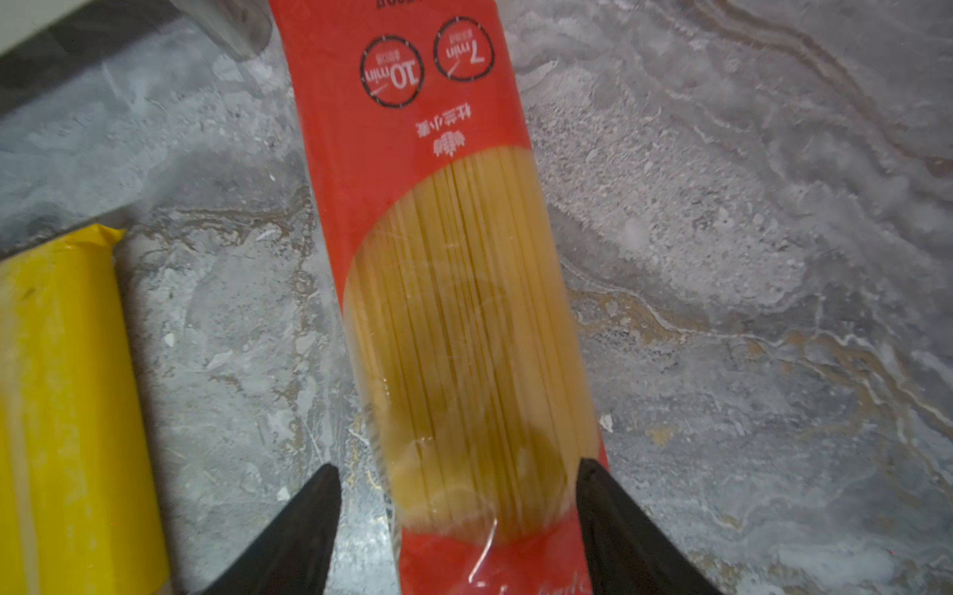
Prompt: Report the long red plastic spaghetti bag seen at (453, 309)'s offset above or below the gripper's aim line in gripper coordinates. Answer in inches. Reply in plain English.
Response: The TCP, moving up or down in the tool frame to center on the long red plastic spaghetti bag seen at (453, 309), needs to go 1.3 in up.

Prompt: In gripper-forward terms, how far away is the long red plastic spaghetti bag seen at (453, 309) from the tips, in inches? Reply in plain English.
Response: The gripper's remaining advance to be level with the long red plastic spaghetti bag seen at (453, 309) is 1.4 in.

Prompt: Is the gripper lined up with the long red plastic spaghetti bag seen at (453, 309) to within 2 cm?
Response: Nope

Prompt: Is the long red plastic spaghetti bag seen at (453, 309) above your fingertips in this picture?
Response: Yep.

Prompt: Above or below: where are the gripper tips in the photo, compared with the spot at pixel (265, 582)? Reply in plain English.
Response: In the photo, the gripper tips are above the spot at pixel (265, 582).

